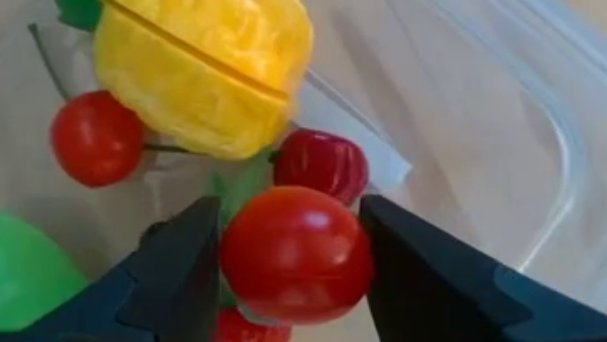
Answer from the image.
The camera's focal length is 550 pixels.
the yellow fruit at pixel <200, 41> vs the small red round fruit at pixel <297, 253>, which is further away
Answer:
The yellow fruit
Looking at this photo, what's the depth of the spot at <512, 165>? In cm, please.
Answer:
Approximately 18.1 cm
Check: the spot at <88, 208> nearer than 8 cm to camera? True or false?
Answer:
False
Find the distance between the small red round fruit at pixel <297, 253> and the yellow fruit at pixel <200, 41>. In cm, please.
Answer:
Approximately 5.5 cm
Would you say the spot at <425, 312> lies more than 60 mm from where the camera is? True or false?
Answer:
True
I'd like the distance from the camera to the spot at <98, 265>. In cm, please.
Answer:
Approximately 16.1 cm
